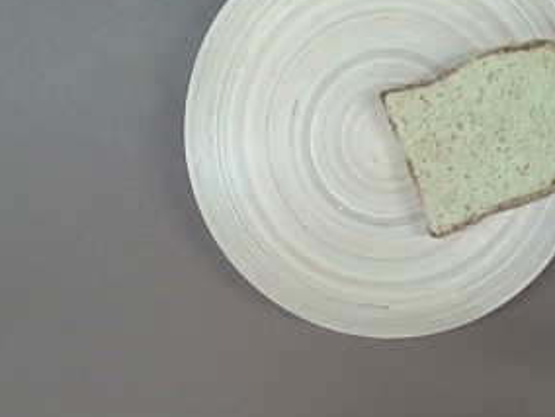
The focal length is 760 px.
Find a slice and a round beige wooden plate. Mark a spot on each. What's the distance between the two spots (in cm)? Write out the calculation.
Slice: pixel (497, 132), depth ≈ 55.1 cm
Round beige wooden plate: pixel (370, 4), depth ≈ 55.2 cm
Gap across the image ≈ 13.1 cm
Depth gap = 55.2 - 55.1 = 0.1 cm
Distance = sqrt(gap across the image^2 + depth gap^2) = sqrt(13.1^2 + 0.1^2) = 13.1 cm
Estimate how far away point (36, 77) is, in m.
0.582
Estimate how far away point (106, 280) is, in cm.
61.9
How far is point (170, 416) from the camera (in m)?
0.645
